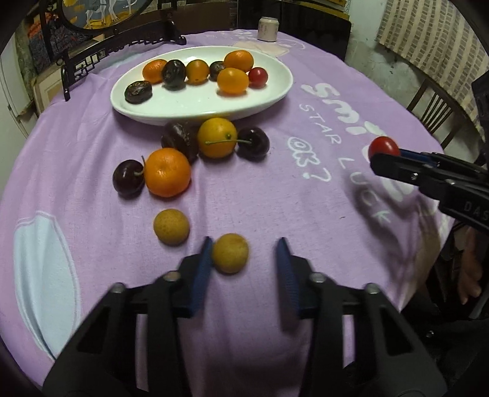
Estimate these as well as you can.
**Question:** Measure the width of the small tan fruit at pixel (230,253) from the image.
a) 0.022 m b) 0.011 m c) 0.045 m d) 0.006 m
**Answer:** a)

**Question:** Roughly how far is the small tan fruit at pixel (230,253) from the white oval plate at pixel (196,105) in the actual scene?
a) 0.258 m b) 0.086 m c) 0.124 m d) 0.179 m
**Answer:** d)

**Question:** Nearer to camera: the small tan fruit at pixel (230,253), or the white oval plate at pixel (196,105)?
a) the white oval plate b) the small tan fruit
**Answer:** b)

**Question:** In three-dimensional space, how far apart are the dark plum at pixel (180,139) and the yellow-orange fruit at pixel (217,137)?
a) 0.015 m b) 0.029 m
**Answer:** b)

